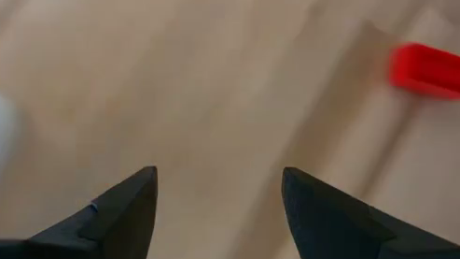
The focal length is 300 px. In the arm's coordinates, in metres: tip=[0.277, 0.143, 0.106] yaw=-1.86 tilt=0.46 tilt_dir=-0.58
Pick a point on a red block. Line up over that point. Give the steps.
Red block: at (436, 74)
Where the gripper would land: (188, 169)
Gap right in the image: about 0.200 m
Gap up in the image: about 0.075 m
Image right, in the arm's axes = (cos(yaw), sin(yaw)) = (cos(-1.86), sin(-1.86)) = (-0.285, -0.958)
Image up, in the arm's axes = (-sin(yaw), cos(yaw)) = (0.958, -0.285)
Move = gap right * image right + gap up * image up = 0.200 * (-0.285, -0.958) + 0.075 * (0.958, -0.285) = (0.015, -0.213) m
Target = tip + move = (0.277, 0.143) + (0.015, -0.213) = (0.292, -0.070) m
Distance to move = sqrt(0.015^2 + (-0.213)^2) = 0.214 m
Lined up before the move (within 0.02 m)? 0.214 >= 0.02, so no
